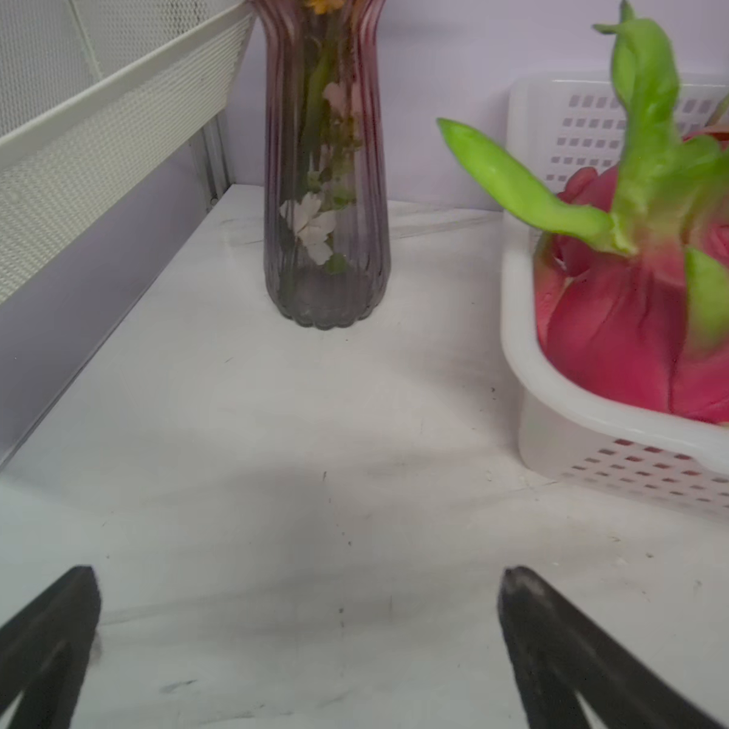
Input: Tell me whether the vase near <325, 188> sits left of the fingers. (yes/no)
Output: no
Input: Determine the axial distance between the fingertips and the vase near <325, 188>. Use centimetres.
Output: About 21.3 centimetres.
